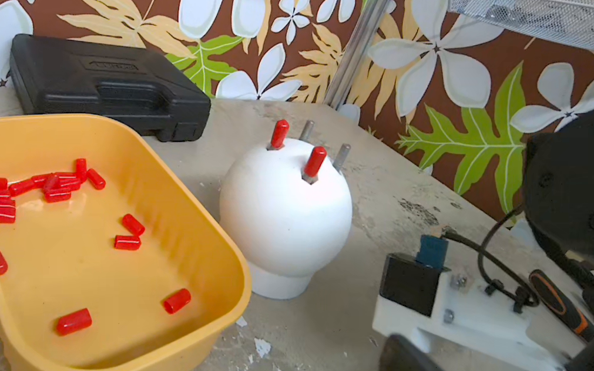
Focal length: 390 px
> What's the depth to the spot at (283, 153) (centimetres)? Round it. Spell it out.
thirty-four centimetres
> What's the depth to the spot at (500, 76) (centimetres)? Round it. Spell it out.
seventy-nine centimetres
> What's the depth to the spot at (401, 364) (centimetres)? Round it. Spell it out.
ten centimetres
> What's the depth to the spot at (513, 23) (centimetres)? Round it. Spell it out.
sixty-seven centimetres
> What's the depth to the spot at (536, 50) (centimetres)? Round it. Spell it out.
seventy-five centimetres
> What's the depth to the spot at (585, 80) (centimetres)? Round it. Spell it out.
seventy-two centimetres
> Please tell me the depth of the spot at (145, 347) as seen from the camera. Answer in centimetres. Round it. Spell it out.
twenty-seven centimetres
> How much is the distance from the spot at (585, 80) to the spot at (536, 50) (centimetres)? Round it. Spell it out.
eight centimetres
